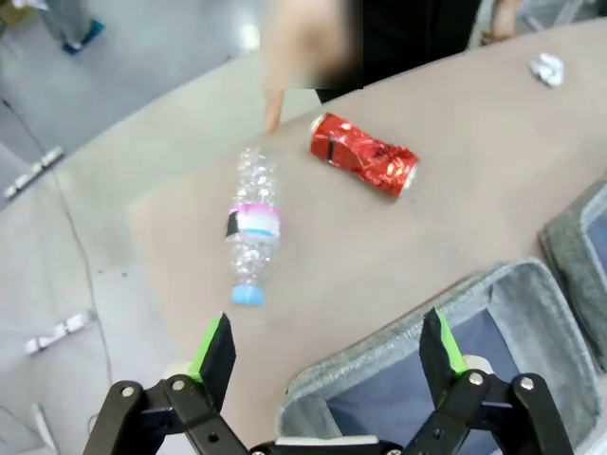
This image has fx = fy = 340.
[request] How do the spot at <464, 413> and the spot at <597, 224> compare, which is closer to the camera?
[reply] the spot at <464, 413>
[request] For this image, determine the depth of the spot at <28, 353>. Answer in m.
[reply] 1.209 m
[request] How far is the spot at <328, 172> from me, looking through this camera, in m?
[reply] 0.406 m
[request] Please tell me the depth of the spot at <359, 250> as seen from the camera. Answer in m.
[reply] 0.376 m
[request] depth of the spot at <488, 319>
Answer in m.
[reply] 0.335 m
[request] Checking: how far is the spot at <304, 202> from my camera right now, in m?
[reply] 0.397 m
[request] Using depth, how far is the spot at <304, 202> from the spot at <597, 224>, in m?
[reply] 0.405 m
